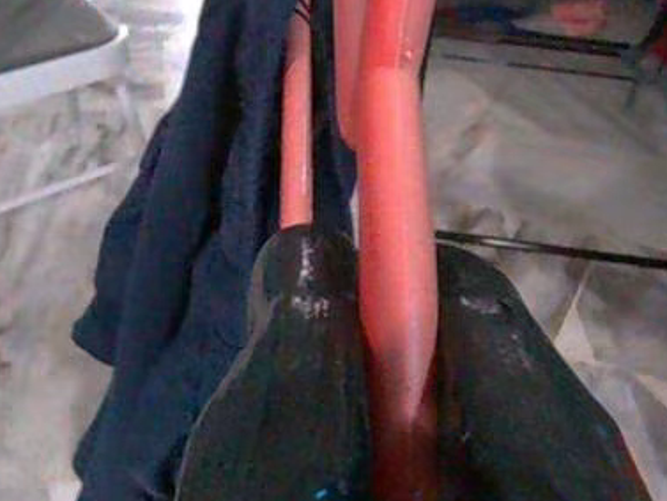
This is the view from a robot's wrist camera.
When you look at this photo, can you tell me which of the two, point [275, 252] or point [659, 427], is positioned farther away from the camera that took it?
Point [659, 427]
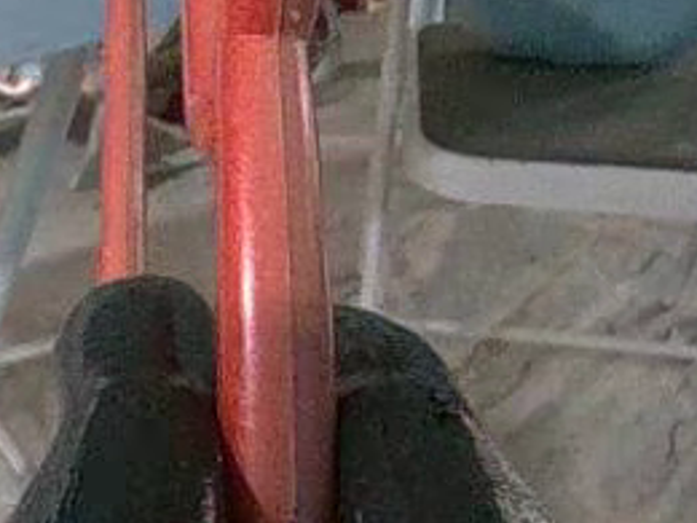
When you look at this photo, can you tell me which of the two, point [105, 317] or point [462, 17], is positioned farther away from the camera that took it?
Point [462, 17]
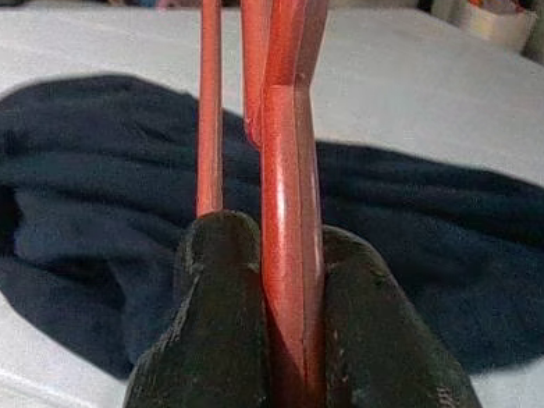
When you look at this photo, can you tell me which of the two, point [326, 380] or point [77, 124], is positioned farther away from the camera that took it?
Point [77, 124]
